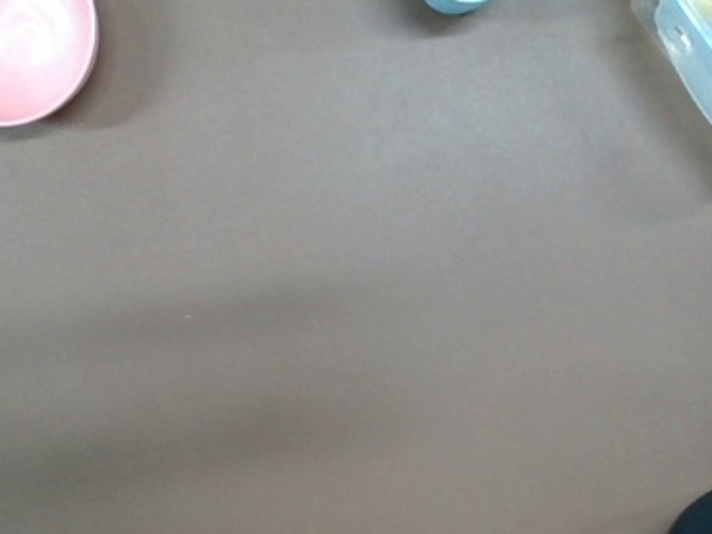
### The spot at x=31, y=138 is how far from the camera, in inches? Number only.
22.4

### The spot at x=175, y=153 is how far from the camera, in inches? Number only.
22.4

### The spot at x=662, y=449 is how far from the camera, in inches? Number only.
23.2

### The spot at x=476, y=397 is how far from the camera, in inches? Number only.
23.1

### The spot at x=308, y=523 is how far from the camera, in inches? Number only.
23.5

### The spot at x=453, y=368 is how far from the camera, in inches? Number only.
23.0

